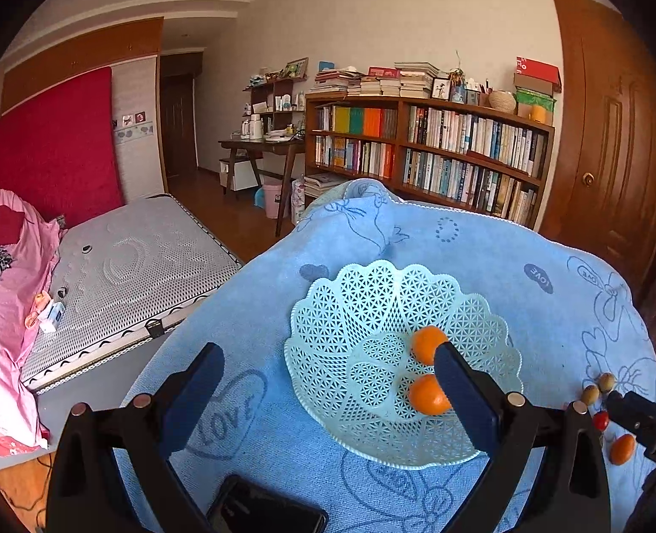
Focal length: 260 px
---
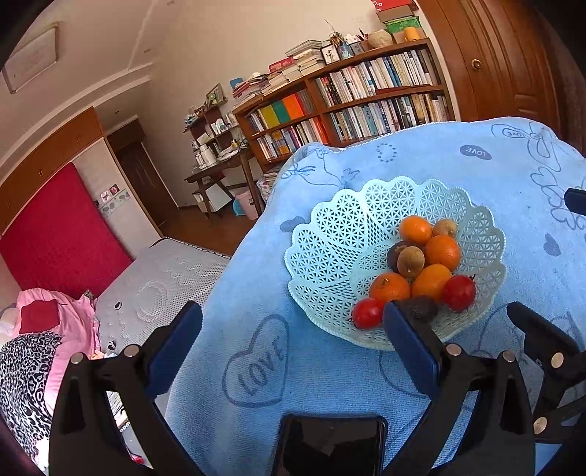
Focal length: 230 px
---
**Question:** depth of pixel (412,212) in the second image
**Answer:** Approx. 24.9 centimetres

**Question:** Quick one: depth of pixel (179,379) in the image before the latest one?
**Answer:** Approx. 7.6 centimetres

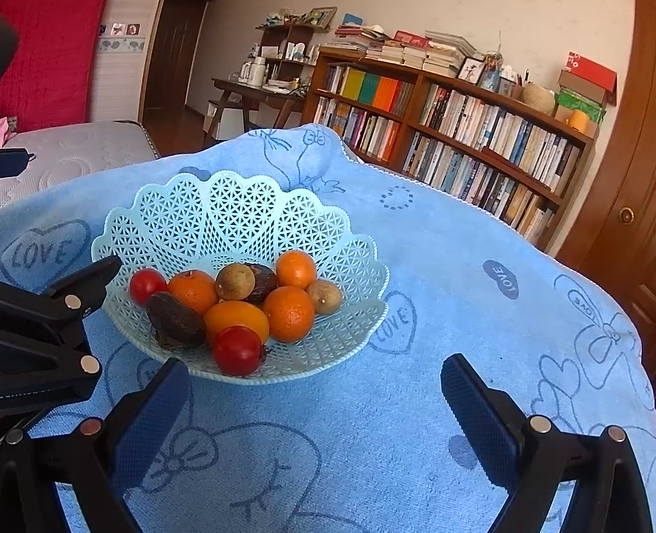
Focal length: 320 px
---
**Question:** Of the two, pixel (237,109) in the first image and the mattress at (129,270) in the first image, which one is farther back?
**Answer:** Pixel (237,109) in the first image

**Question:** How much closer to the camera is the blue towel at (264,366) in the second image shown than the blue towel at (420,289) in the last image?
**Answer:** 16.9 centimetres

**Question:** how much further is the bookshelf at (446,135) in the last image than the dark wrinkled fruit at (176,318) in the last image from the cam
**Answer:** Approx. 109.0 centimetres

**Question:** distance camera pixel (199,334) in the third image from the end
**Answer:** Approx. 19.4 centimetres

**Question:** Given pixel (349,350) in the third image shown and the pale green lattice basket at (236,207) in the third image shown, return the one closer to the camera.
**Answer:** Pixel (349,350) in the third image shown

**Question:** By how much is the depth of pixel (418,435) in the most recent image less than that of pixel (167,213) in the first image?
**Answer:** 134.6 centimetres

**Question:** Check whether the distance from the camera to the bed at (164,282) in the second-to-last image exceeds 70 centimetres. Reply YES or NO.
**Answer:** YES

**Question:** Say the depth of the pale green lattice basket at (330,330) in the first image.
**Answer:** Approx. 24.9 centimetres

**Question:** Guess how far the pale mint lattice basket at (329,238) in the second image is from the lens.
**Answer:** Approx. 26.2 centimetres

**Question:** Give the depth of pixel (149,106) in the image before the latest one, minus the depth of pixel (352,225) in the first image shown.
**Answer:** 265.7 centimetres

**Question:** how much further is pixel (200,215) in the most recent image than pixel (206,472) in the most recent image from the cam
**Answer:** Approx. 14.2 centimetres

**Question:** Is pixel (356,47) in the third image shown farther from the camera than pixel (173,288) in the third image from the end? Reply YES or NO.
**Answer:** YES

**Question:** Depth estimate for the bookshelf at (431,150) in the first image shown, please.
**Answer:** Approx. 119.3 centimetres

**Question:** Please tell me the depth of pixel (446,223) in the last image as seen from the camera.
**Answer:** Approx. 46.5 centimetres

